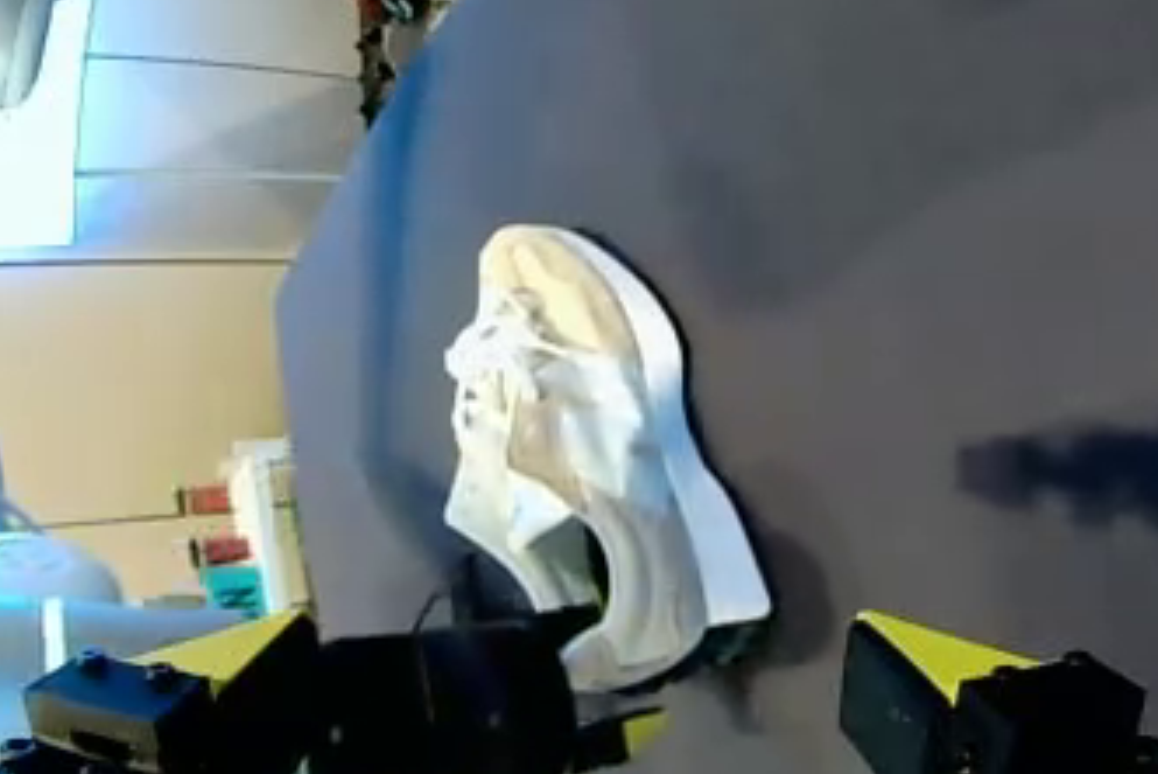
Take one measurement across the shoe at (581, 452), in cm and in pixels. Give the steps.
Physical span ~ 13.8 cm
Opposite edges: (451, 498), (688, 415)
Apparent span = sqrt((688 - 451)**2 + (498 - 415)**2) = 251 px
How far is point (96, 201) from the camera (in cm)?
197.6
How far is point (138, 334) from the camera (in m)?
2.033
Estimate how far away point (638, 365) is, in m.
0.393
